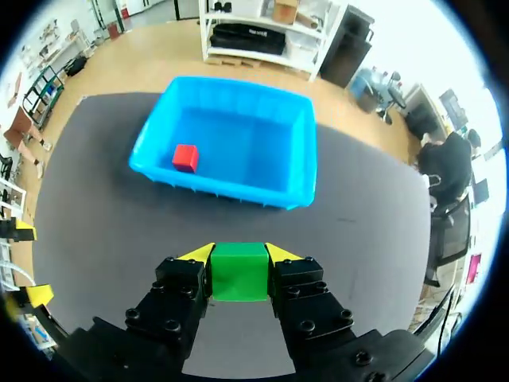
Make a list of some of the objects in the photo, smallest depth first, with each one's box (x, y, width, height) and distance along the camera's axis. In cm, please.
red cube: [173, 144, 26, 29]; 22.1 cm
blue plastic bin: [130, 76, 187, 133]; 27.1 cm
white shelf: [208, 47, 106, 25]; 121.9 cm

